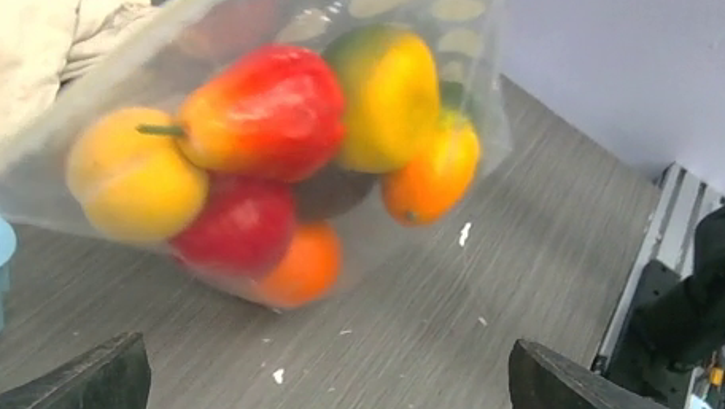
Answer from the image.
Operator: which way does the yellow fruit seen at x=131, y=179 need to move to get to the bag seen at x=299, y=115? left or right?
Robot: right
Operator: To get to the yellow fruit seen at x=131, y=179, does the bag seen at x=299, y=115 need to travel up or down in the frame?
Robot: down
